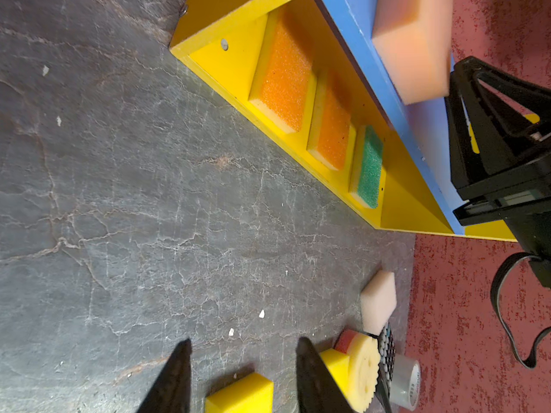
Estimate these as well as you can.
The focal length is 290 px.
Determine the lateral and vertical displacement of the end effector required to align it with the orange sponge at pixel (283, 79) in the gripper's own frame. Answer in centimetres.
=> 4.5 centimeters to the right and 4.4 centimeters up
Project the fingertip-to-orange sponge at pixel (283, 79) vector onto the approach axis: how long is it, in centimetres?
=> 26.4 centimeters
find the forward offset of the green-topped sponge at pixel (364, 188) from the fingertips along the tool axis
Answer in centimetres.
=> 35.8 centimeters
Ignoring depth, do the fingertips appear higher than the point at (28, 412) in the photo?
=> yes
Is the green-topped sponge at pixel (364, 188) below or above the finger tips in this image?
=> above
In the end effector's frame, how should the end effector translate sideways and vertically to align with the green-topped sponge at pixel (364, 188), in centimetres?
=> 19.9 centimeters to the right and 12.5 centimeters down
